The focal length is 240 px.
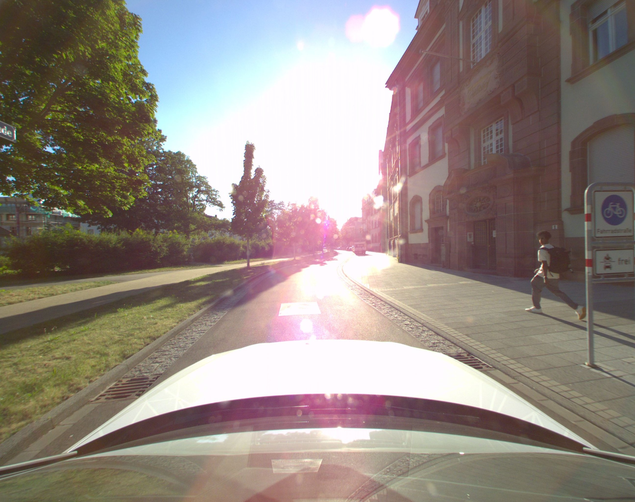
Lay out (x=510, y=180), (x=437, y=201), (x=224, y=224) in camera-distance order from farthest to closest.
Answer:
(x=224, y=224) > (x=437, y=201) > (x=510, y=180)

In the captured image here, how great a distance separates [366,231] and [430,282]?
70250 mm

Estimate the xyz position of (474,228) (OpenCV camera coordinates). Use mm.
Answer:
(7682, -1049, 11993)

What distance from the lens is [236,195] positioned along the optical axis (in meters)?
15.9

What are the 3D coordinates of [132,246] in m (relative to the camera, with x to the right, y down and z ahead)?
(-12.44, -0.19, 15.61)

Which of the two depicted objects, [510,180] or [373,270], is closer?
[510,180]

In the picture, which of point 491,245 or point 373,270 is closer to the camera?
point 491,245

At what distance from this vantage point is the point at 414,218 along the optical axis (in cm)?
1829

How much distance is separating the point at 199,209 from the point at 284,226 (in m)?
38.4

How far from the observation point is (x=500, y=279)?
8.79m

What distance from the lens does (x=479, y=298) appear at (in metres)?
6.35

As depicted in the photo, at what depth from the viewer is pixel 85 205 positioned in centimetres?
971

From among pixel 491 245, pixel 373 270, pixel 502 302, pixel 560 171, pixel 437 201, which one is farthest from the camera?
pixel 437 201

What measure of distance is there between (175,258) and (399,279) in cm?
1679

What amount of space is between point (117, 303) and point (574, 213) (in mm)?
14248

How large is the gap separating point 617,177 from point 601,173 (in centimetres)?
46

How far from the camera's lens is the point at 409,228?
18.7m

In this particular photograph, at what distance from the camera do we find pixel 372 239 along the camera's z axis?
73.4 meters

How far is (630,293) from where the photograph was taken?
597 centimetres

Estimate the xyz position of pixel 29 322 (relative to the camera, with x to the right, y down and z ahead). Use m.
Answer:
(-5.76, 1.42, 4.68)

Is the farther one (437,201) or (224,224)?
(224,224)

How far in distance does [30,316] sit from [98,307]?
1.08 m

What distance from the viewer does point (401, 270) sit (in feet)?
44.3
